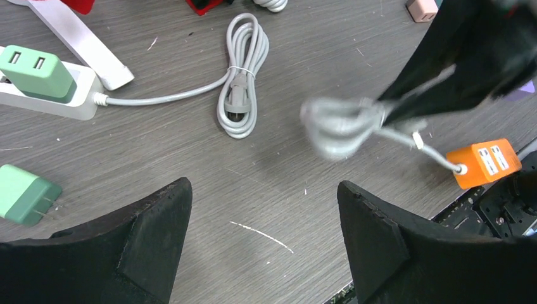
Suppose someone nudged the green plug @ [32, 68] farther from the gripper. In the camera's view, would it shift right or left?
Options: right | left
left
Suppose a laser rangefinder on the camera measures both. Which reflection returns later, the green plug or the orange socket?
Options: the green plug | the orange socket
the orange socket
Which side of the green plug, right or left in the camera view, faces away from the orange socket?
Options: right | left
left
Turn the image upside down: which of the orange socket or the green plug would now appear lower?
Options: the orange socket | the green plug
the green plug
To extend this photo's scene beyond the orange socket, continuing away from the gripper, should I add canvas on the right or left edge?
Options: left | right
right
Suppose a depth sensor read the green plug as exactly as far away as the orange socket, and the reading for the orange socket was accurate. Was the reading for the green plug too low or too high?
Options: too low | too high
too high
